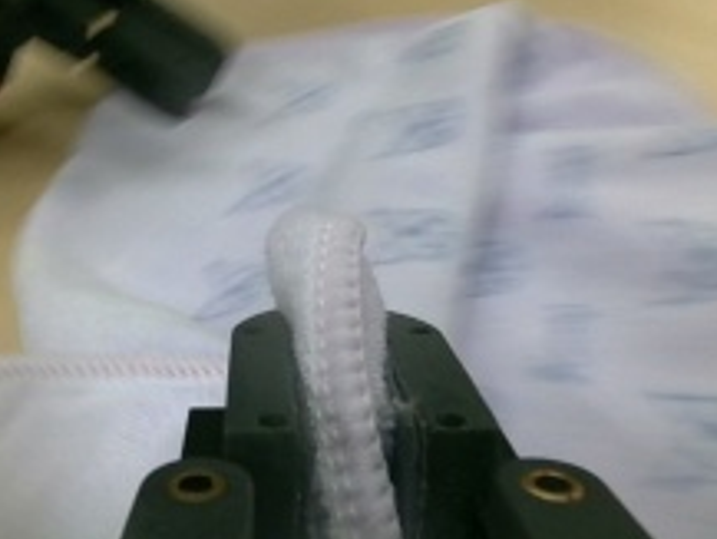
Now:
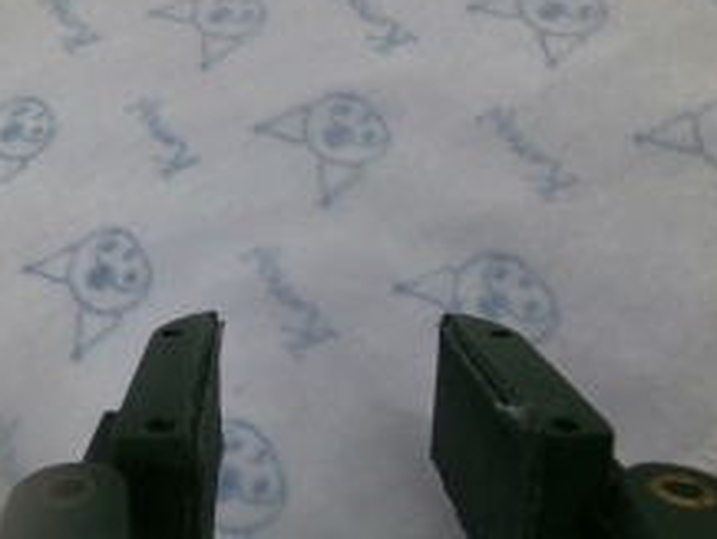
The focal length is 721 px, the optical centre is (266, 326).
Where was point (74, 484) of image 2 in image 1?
on the gripper
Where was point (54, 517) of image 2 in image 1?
on the gripper
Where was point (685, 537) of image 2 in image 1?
on the gripper
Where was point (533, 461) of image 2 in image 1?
on the gripper
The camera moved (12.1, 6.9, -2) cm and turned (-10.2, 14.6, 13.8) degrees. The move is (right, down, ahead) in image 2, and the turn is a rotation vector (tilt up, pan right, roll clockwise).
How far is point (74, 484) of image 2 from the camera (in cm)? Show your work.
Match in image 1: it moves with the camera, so can't triangulate
Depth by eye ≈ 6.9 cm
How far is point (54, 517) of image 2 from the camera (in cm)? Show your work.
Match in image 1: it moves with the camera, so can't triangulate
Depth by eye ≈ 6.3 cm
